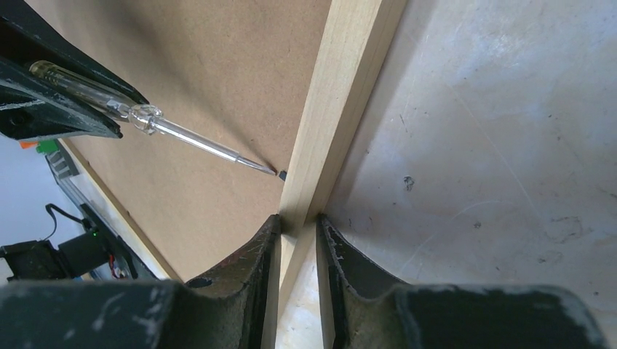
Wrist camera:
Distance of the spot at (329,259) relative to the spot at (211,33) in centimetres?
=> about 11 centimetres
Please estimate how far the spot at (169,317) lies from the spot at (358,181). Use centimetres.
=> about 10 centimetres
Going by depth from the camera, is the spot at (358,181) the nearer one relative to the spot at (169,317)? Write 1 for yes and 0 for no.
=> 0
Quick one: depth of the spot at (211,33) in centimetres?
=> about 14 centimetres
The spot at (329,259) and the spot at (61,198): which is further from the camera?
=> the spot at (61,198)
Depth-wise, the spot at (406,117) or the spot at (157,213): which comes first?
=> the spot at (406,117)
